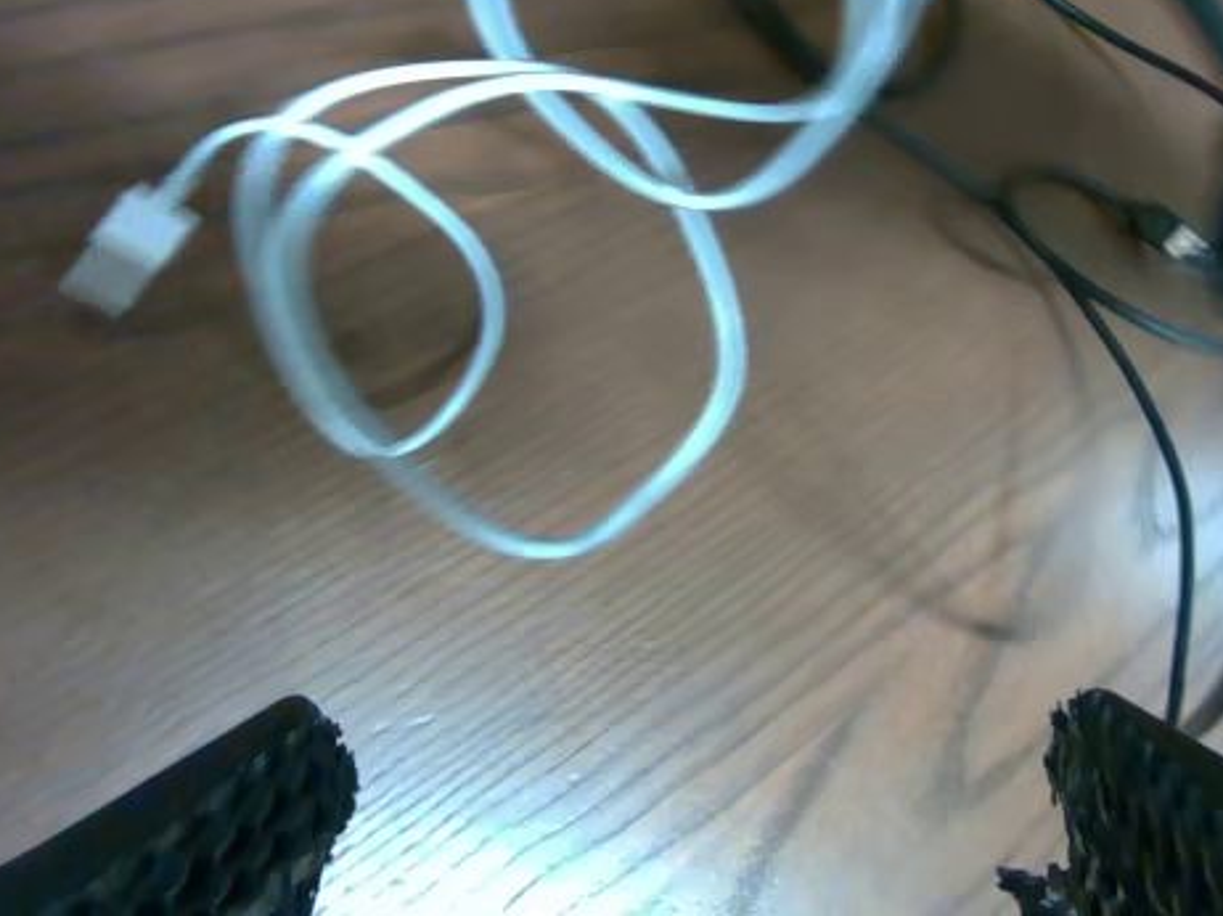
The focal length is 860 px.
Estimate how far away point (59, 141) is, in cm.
18.2
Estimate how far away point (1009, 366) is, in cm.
31.5
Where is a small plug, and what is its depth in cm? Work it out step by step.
Pixel: (138, 239)
Opposite edges: (89, 303), (167, 199)
Apparent size = √((167 − 89)² + (303 − 199)²) = 130 px
Actual size ≈ 2.8 cm
Distance from the camera = focal length × actual size ÷ apparent size = 860 × 2.8 ÷ 130 = 18.5 cm
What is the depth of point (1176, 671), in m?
0.34
